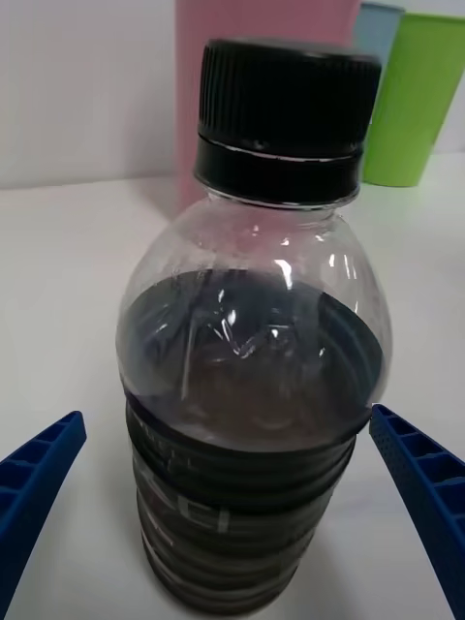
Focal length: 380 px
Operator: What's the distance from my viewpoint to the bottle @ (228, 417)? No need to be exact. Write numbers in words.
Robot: eight centimetres
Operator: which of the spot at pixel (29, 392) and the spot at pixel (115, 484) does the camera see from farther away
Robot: the spot at pixel (29, 392)
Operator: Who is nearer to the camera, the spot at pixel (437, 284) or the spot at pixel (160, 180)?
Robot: the spot at pixel (437, 284)
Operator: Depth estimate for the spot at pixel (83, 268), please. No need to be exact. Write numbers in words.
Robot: thirty-four centimetres
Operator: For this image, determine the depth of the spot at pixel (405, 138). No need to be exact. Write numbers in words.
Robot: fifty-seven centimetres
